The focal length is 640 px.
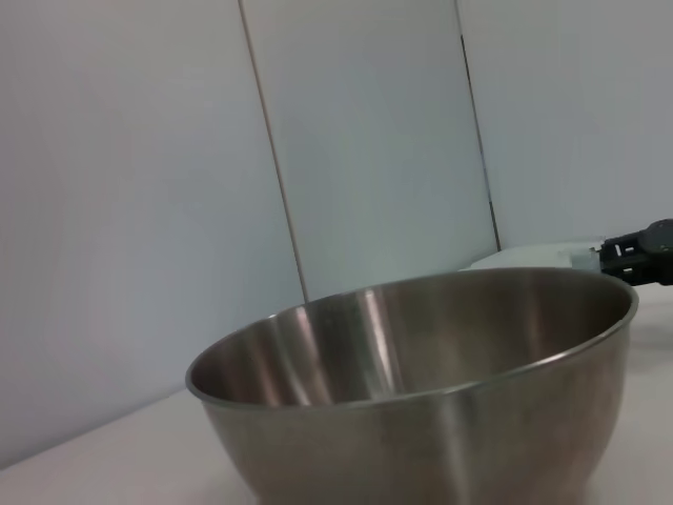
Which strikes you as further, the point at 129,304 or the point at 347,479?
the point at 129,304

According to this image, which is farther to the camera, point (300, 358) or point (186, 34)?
point (186, 34)

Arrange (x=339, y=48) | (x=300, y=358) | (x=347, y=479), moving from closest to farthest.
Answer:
(x=347, y=479)
(x=300, y=358)
(x=339, y=48)

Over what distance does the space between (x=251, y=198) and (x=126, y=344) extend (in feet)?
0.610

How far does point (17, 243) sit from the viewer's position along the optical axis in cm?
50.6

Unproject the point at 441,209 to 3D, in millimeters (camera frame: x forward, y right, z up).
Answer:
(837, 146, 59)

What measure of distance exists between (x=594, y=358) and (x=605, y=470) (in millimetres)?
119

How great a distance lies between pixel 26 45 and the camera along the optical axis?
506 mm

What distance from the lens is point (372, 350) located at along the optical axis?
15.23 inches

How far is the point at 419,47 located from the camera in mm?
801

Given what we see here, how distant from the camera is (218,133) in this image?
619mm

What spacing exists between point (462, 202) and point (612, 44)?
0.839 feet

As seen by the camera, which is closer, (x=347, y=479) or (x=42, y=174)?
(x=347, y=479)

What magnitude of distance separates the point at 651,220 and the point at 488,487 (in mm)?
647

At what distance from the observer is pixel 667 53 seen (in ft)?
2.292

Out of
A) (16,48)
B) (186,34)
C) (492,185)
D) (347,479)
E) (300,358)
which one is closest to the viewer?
(347,479)

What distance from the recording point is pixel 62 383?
534 millimetres

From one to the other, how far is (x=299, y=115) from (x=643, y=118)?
0.393m

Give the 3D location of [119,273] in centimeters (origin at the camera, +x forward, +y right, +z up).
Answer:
(56.0, -18.3, -1.5)

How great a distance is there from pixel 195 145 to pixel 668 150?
52.3cm

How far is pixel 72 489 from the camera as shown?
17.13 inches

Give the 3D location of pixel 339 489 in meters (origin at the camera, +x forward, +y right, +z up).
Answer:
(0.223, 0.003, -0.081)

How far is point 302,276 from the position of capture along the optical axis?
0.690m
